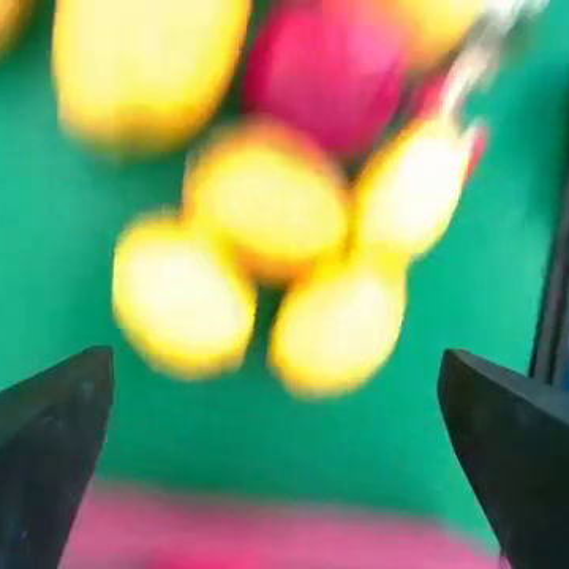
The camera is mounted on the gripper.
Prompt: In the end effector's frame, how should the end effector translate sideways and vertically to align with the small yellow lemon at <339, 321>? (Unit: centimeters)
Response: 3.9 centimeters to the right; 3.4 centimeters down

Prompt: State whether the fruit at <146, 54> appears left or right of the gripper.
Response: left

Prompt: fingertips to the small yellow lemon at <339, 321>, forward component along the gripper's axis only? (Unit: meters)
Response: 0.110 meters

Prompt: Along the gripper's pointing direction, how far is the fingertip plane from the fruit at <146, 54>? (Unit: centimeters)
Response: 10.4 centimeters

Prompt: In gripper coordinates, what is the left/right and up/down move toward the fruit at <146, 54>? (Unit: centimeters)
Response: 3.9 centimeters to the left; 7.2 centimeters up

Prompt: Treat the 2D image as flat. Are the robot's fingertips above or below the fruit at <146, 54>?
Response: below

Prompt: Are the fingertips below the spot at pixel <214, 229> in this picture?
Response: yes

